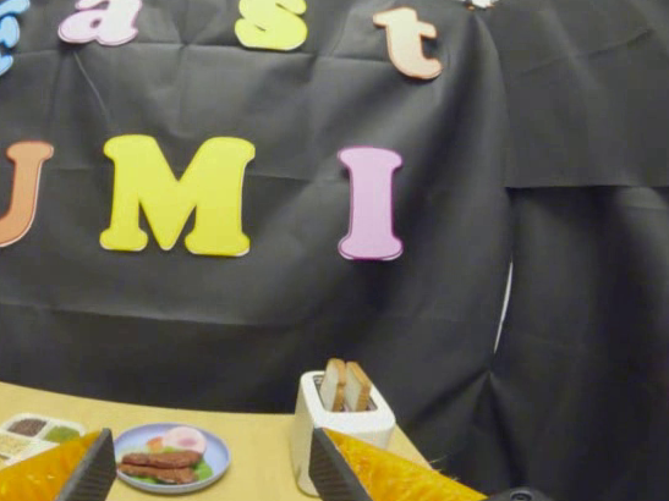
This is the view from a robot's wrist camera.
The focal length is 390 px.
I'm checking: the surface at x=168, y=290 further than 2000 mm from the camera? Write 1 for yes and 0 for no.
0
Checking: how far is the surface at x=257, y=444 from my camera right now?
628 mm.
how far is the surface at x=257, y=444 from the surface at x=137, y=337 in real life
387 mm.
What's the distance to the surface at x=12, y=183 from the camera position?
665 mm.
